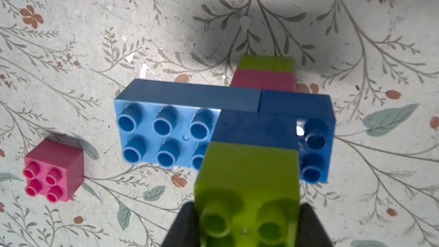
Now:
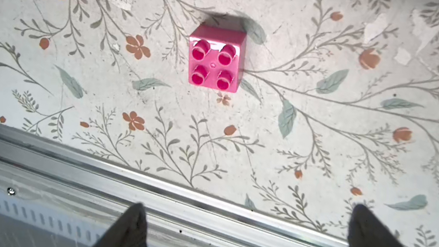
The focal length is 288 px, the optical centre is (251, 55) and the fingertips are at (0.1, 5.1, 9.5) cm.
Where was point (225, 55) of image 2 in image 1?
[51, 176]
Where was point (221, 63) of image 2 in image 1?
[48, 183]
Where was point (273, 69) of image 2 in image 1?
[107, 178]
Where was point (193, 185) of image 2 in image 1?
out of view
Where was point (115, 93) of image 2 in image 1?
out of view
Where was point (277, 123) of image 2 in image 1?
[116, 218]
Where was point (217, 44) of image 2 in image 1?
[47, 165]
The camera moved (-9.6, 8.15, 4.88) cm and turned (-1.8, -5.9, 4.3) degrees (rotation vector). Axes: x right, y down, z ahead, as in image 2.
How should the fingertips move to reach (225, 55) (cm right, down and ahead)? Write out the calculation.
In image 1: (51, 176)
Lens distortion: small
Without the rotation = (51, 176) rotated by (1.8, 5.9, -4.3) degrees = (103, 171)
Parallax in x = 103 - 225 = -122 px
Pixels from centre = 103 - 251 = -148 px
Depth = (focal length · move right - pixels from centre · move ahead) / parallax = (288 · (-9.6) - (-148) · 4.88) / (-122) = (-2764.8 - (-722.24)) / (-122) = -2042.56 / (-122) = 16.7 cm
Right of the camera = (x - centre x) · depth / focal length = (225 - 251) · 16.7 / 288 = -1.5 cm
Down from the camera = (y - centre y) · depth / focal length = (55 - 55) · 16.7 / 288 = 0.0 cm
Offset = (right, down, depth) - fingertips = (-1.5, 0.0, 16.7) - (0.1, 5.1, 9.5) = (-1.6, -5.1, 7.2) cm
Is that point where the fingertips would close? no
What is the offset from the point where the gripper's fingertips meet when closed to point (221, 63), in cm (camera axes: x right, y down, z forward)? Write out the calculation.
In image 1: (48, 183)
Lens distortion: small
Without the rotation = (48, 183) rotated by (1.8, 5.9, -4.3) degrees = (101, 178)
Parallax in x = 101 - 221 = -120 px
Pixels from centre = 101 - 251 = -150 px
Depth = (focal length · move right - pixels from centre · move ahead) / parallax = (288 · (-9.6) - (-150) · 4.88) / (-120) = (-2764.8 - (-732)) / (-120) = -2032.8 / (-120) = 16.9 cm
Right of the camera = (x - centre x) · depth / focal length = (221 - 251) · 16.9 / 288 = -1.8 cm
Down from the camera = (y - centre y) · depth / focal length = (63 - 55) · 16.9 / 288 = 0.5 cm
Offset = (right, down, depth) - fingertips = (-1.8, 0.5, 16.9) - (0.1, 5.1, 9.5) = (-1.9, -4.6, 7.4) cm
Is that point where the fingertips would close? no
